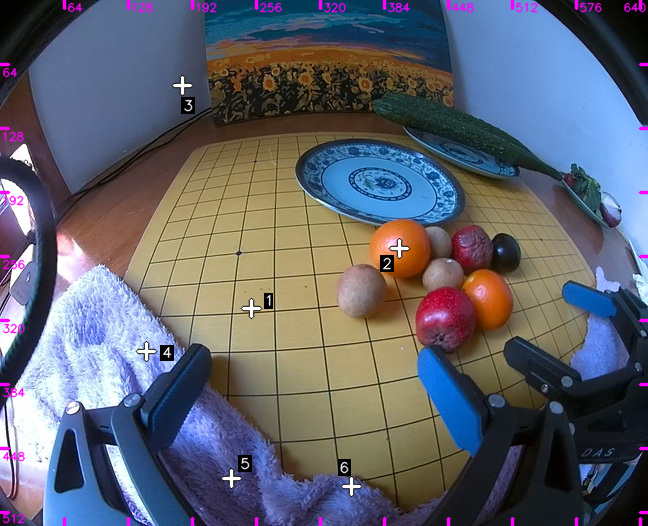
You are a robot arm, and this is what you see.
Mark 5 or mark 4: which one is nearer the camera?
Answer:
mark 5
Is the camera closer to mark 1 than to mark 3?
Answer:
yes
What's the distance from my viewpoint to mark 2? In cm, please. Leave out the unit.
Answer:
12.4
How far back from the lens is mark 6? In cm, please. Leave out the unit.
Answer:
7.1
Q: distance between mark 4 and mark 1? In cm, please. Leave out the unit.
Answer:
6.4
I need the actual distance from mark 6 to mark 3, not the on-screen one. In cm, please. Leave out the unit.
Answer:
57.6
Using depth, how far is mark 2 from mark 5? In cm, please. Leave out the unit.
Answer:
13.4
